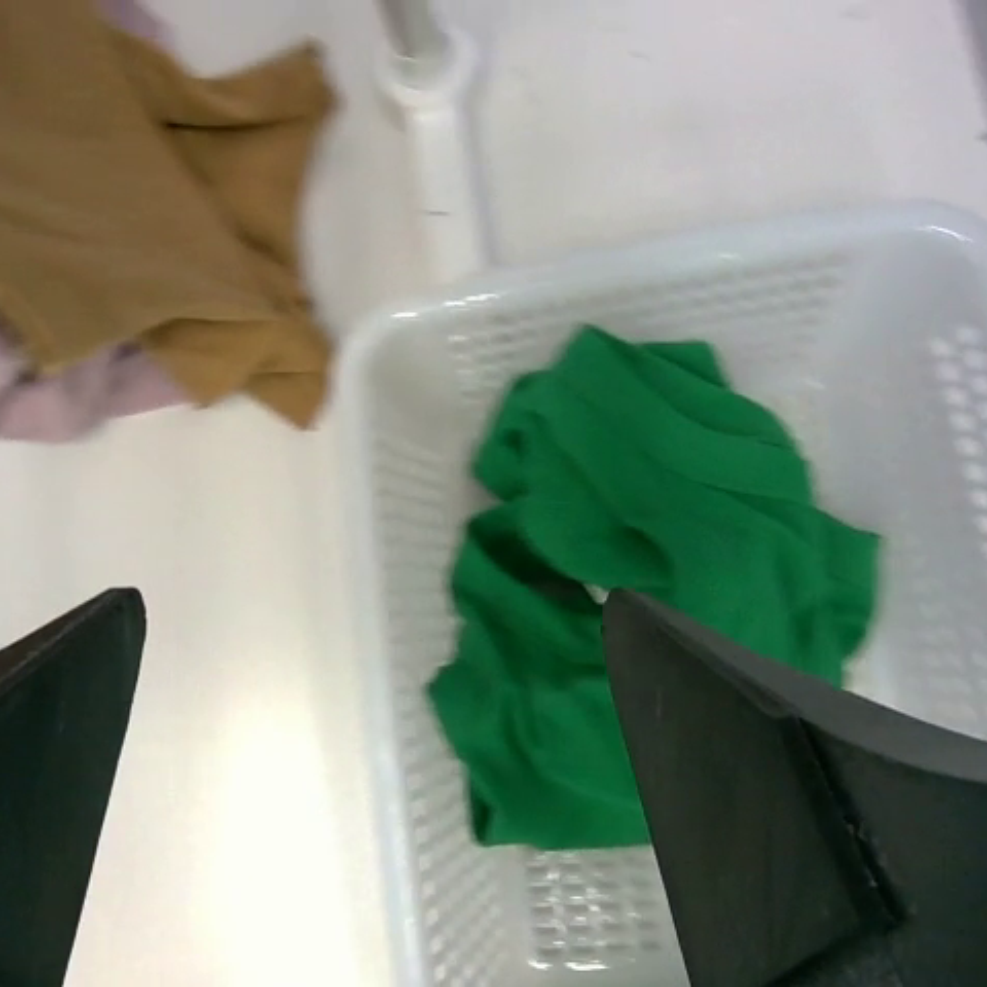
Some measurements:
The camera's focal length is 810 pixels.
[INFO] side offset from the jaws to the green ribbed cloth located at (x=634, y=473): right: 10.8cm
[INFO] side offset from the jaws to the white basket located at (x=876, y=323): right: 21.9cm
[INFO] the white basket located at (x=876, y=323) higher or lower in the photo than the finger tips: higher
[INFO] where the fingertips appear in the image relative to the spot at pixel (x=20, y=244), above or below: below
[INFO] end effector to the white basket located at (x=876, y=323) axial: 20.1cm
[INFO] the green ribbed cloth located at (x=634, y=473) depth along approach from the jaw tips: 14.2cm
